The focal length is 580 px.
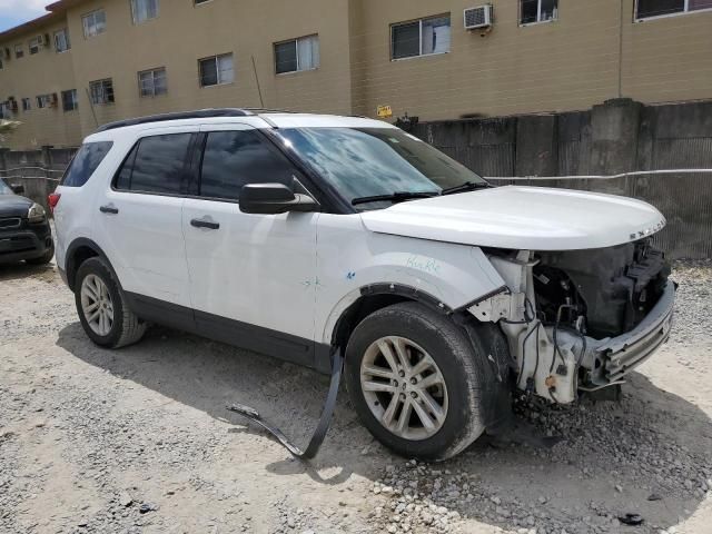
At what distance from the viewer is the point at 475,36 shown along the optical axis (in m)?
12.5

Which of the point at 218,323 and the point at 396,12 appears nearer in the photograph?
the point at 218,323

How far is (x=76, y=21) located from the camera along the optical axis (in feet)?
75.2

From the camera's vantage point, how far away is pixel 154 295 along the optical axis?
448 centimetres

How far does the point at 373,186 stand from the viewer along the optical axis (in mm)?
3549

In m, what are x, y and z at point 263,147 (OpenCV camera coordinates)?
(-0.60, -0.77, 3.76)

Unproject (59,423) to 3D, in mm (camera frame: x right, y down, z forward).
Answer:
(-1952, 1029, 3846)

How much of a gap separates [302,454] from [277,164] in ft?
5.75

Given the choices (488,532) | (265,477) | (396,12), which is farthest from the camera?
(396,12)

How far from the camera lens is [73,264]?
209 inches

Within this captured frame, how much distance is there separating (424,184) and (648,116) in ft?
15.2

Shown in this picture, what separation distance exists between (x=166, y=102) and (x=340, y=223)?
1836 cm

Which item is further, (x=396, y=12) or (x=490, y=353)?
(x=396, y=12)

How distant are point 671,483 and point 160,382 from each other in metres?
3.43

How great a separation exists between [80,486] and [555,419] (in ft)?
8.98

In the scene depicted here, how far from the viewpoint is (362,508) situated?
9.35 ft

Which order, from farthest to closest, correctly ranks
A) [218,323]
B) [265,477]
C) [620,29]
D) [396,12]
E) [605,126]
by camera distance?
[396,12], [620,29], [605,126], [218,323], [265,477]

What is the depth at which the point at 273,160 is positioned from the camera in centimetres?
370

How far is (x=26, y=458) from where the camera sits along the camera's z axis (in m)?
3.44

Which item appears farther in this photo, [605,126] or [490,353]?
[605,126]

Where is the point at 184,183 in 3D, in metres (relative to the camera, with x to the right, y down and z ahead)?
(-1.24, -0.61, 4.21)

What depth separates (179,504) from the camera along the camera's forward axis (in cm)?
295

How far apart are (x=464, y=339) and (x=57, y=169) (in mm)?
16113
